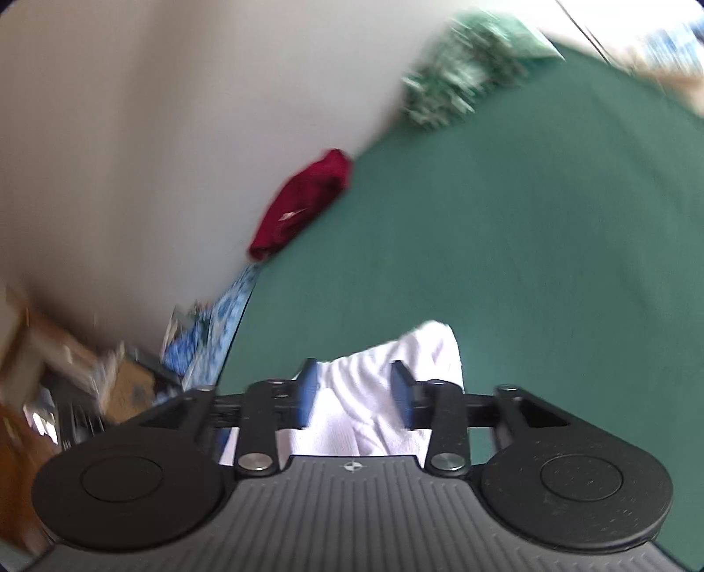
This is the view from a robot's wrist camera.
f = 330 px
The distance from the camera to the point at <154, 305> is 1.321m.
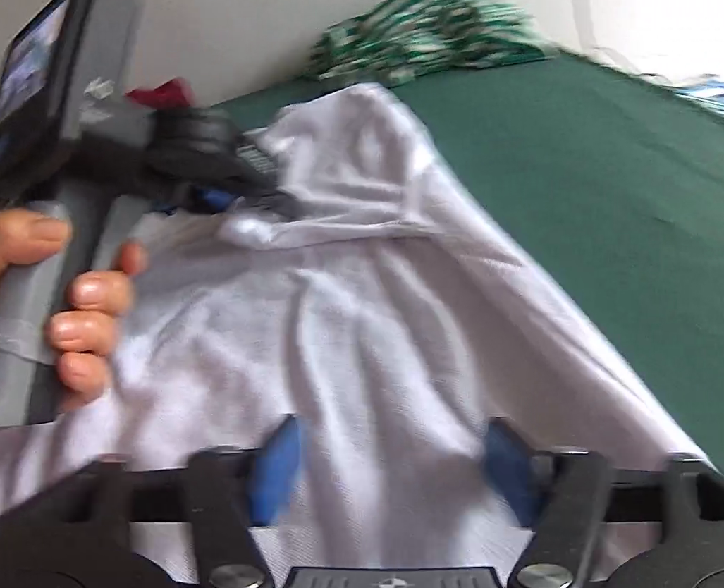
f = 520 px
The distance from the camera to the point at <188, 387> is 0.184m.
